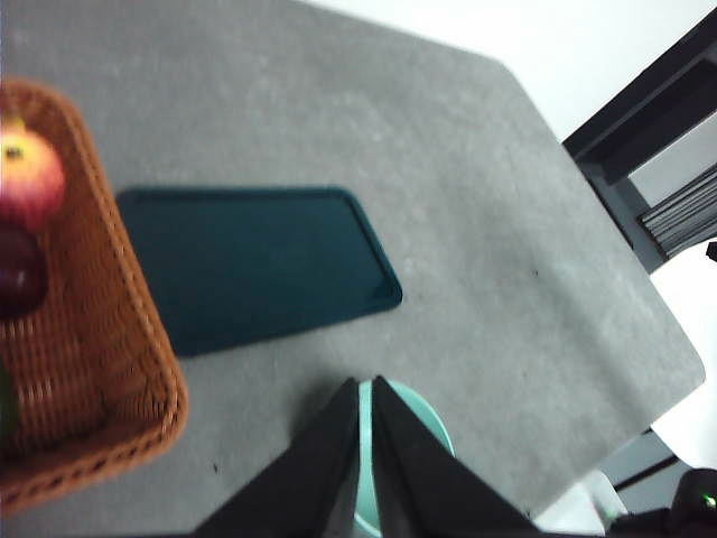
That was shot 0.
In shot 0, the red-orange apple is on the left.
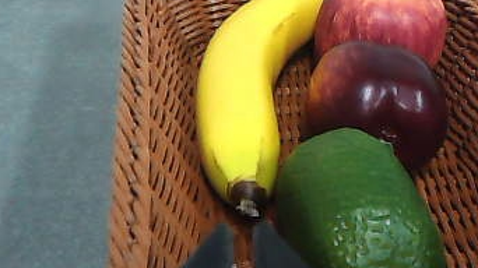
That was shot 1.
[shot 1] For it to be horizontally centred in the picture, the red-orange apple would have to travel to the left.
